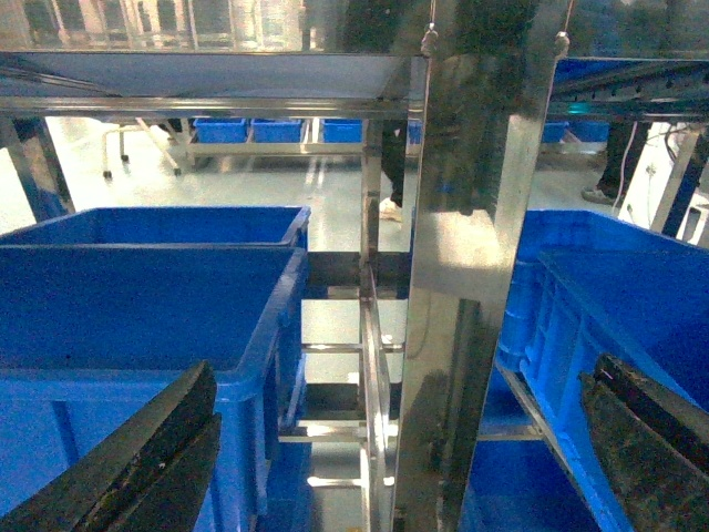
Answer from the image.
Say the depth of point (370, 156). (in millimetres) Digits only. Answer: 907
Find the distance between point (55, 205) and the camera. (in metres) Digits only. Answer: 0.916
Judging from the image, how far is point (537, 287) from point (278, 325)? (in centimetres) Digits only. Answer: 33.6
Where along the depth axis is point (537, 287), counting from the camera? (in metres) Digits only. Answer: 0.560
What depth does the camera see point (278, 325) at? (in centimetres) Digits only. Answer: 39.5
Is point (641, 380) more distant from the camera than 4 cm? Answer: yes
